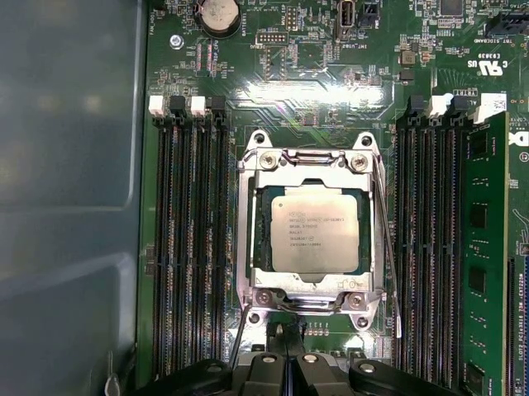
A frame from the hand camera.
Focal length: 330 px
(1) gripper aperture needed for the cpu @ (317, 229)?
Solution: 44mm
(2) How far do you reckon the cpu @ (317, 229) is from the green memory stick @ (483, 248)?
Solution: 76mm
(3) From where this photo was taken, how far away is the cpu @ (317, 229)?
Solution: 163mm
